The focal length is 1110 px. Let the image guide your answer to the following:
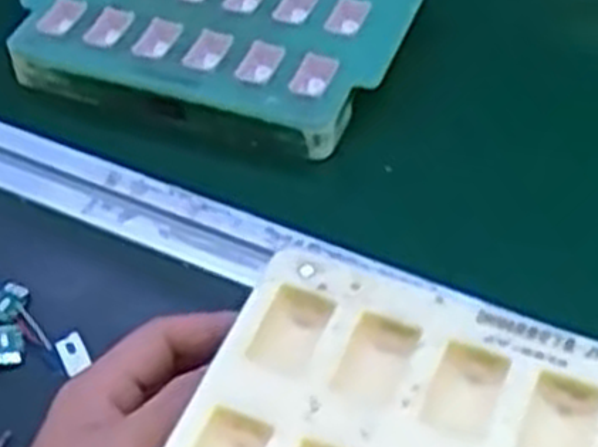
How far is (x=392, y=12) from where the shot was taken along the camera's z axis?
64.3cm

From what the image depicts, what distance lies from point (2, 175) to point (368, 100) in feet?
0.68

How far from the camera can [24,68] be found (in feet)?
2.09

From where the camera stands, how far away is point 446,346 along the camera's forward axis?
39.2cm

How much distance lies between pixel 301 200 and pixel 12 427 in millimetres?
239

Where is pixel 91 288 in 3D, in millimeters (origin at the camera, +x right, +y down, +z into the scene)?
(-100, 31, 534)

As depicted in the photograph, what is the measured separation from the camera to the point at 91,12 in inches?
25.78

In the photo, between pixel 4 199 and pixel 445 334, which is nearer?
pixel 445 334

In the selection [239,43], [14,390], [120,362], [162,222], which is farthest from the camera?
[239,43]

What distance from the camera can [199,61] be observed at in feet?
2.05

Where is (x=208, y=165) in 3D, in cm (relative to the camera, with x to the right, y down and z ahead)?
(-5.4, -3.4, 65.4)

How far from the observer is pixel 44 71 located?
0.64m

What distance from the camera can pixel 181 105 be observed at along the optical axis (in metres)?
0.61

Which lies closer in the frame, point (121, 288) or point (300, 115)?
point (121, 288)

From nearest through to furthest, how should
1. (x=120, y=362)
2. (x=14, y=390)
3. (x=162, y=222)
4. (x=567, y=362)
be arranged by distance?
(x=567, y=362) → (x=120, y=362) → (x=14, y=390) → (x=162, y=222)

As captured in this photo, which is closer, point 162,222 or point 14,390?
point 14,390

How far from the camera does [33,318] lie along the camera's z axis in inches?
20.76

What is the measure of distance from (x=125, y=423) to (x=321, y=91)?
10.38 inches

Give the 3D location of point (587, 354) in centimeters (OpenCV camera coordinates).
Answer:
(9.8, 4.4, 38.5)

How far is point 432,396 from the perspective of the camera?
379 mm

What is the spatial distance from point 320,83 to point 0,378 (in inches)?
9.29

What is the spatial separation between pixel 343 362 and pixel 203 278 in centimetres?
15.9

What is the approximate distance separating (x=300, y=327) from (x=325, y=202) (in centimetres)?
28.1
